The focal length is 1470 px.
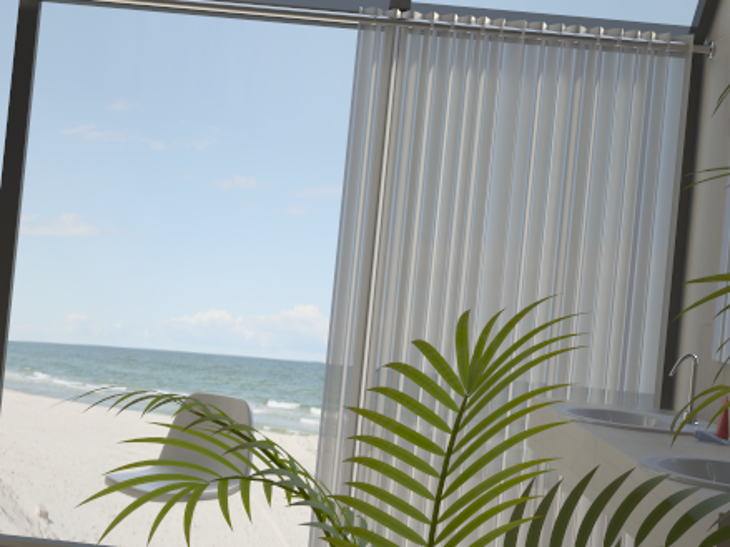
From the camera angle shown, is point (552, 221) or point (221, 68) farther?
point (221, 68)

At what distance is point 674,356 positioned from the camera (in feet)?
17.9

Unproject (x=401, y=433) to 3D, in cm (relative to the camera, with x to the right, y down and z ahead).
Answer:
(4, 17, 155)

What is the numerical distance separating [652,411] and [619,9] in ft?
35.5

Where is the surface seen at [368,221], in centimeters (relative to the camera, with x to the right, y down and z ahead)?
(1, -19, 534)

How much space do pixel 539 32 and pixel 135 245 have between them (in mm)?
10727

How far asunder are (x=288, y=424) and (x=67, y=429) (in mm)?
2351

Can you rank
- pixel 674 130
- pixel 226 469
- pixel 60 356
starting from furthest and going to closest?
pixel 60 356 > pixel 674 130 > pixel 226 469

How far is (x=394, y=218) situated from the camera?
209 inches

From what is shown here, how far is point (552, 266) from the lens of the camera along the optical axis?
17.5 ft

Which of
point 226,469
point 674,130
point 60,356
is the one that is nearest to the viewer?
point 226,469

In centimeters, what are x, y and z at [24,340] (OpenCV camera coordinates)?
(-361, 71, 1537)

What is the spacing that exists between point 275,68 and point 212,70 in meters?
0.68

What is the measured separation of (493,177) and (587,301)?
0.56 m

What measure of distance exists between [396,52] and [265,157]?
10.4m

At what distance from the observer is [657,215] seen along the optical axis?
17.7 ft

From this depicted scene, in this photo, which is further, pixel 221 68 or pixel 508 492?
pixel 221 68

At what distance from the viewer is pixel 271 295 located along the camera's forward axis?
1569 cm

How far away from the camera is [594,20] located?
548 centimetres

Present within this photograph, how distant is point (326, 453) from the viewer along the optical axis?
209 inches

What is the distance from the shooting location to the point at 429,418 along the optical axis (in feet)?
5.08

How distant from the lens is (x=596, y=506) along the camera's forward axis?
1.75m

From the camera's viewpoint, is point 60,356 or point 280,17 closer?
point 280,17
